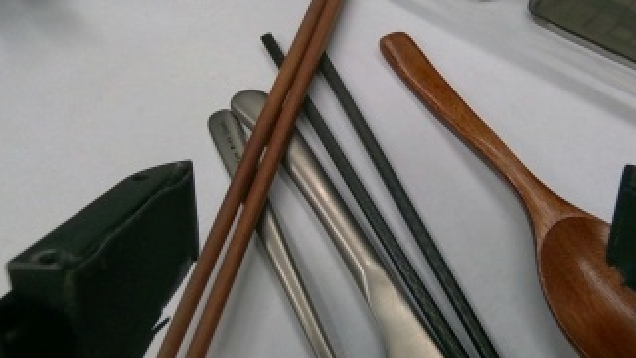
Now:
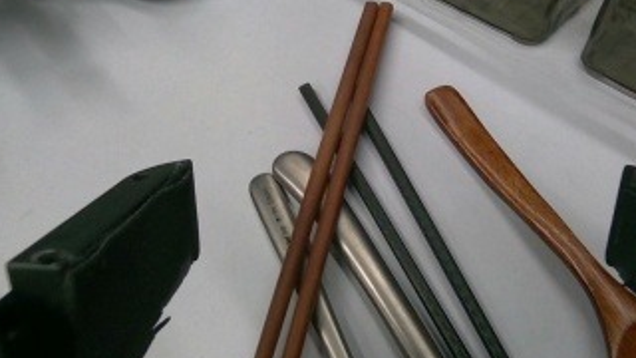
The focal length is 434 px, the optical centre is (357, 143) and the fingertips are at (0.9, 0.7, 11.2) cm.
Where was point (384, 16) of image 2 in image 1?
out of view
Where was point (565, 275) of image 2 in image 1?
[500, 187]
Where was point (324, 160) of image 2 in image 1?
[278, 94]
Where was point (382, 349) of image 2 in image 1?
[324, 257]
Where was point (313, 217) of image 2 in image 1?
[264, 142]
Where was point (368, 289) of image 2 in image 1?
[312, 201]
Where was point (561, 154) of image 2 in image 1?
[505, 88]
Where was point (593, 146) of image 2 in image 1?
[535, 82]
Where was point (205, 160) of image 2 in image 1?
[168, 101]
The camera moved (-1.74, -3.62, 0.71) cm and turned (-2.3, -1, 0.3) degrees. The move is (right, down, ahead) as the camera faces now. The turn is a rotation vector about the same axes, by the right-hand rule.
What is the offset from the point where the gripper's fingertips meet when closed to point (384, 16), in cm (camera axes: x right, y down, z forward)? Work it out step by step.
Match in image 1: out of view, so can't triangulate
Estimated depth ≈ 23.2 cm
Right of the camera = (x - centre x) · depth / focal length = (384 - 357) · 23.2 / 434 = 1.4 cm
Down from the camera = (y - centre y) · depth / focal length = (16 - 143) · 23.2 / 434 = -6.8 cm
From the fingertips = (right, down, depth) - fingertips = (1.4, -6.8, 23.2) - (0.9, 0.7, 11.2) = (0.5, -7.5, 12.0) cm
Would the fingertips close on that exact spot? no
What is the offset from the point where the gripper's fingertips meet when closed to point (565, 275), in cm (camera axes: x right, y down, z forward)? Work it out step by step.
Match in image 1: (500, 187)
Lens distortion: small
Corrected for the turn = (500, 187) rotated by (2.3, 1, -0.3) degrees = (508, 169)
Parallax in y = 169 - 275 = -106 px
Pixels from centre = 169 - 143 = 26 px
Depth = (focal length · move down - pixels from centre · move ahead) / parallax = (434 · (-3.62) - 26 · 0.71) / (-106) = (-1571.08 - 18.46) / (-106) = -1589.54 / (-106) = 15.0 cm
Right of the camera = (x - centre x) · depth / focal length = (565 - 357) · 15.0 / 434 = 7.2 cm
Down from the camera = (y - centre y) · depth / focal length = (275 - 143) · 15.0 / 434 = 4.6 cm
From the fingertips = (right, down, depth) - fingertips = (7.2, 4.6, 15.0) - (0.9, 0.7, 11.2) = (6.3, 3.9, 3.8) cm
Would the fingertips close on that exact spot? no
